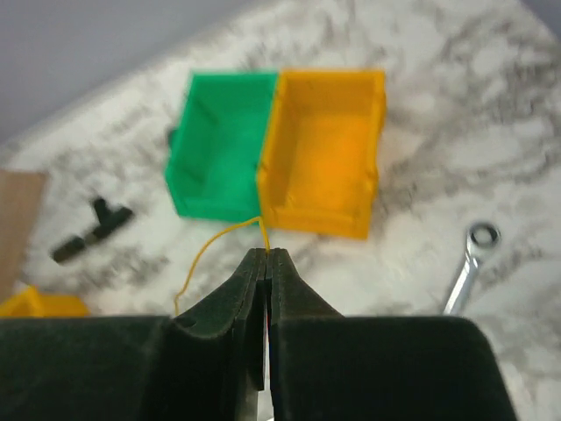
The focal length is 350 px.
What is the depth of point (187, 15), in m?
0.54
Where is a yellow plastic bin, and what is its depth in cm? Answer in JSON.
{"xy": [318, 171], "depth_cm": 43.7}
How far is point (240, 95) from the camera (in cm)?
44.9
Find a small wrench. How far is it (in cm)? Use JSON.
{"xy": [484, 236], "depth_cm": 36.5}
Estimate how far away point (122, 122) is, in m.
0.56
